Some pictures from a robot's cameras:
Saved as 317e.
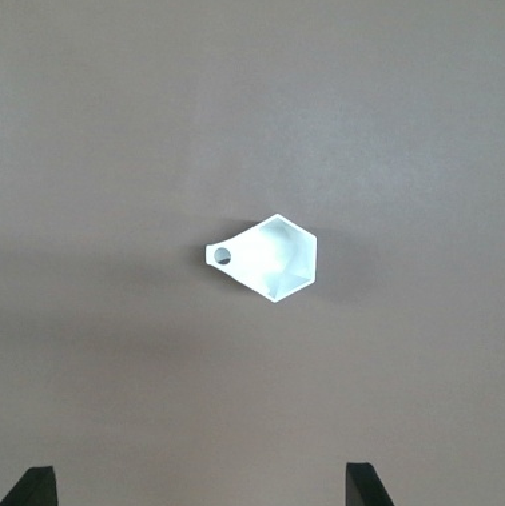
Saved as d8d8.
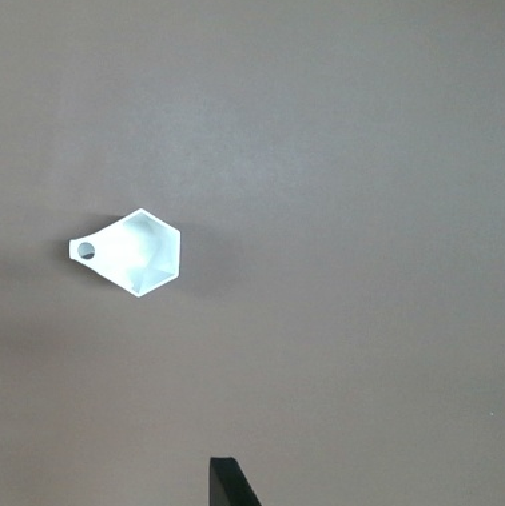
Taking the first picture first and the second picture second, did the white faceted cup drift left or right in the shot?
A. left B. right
A. left
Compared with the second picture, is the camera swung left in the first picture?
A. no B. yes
B. yes
